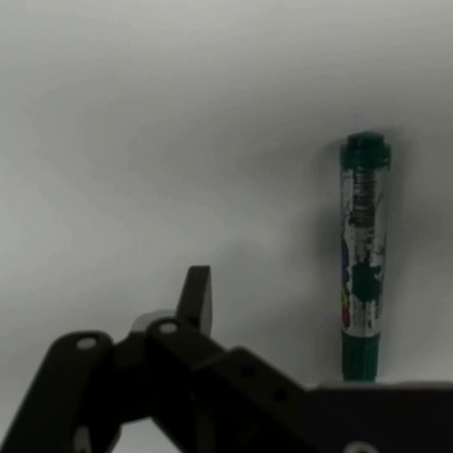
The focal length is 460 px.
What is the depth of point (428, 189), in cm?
19.6
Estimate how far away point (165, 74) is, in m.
0.18
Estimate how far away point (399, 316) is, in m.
0.22
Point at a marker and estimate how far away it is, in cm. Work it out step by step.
Pixel: (362, 252)
Opposite edges: (341, 257), (384, 257)
Size in the image = 384 - 341 = 43 px
Physical size ≈ 1.7 cm
Distance from the camera = focal length · physical size / size in the image = 460 · 1.7 / 43 = 18.2 cm
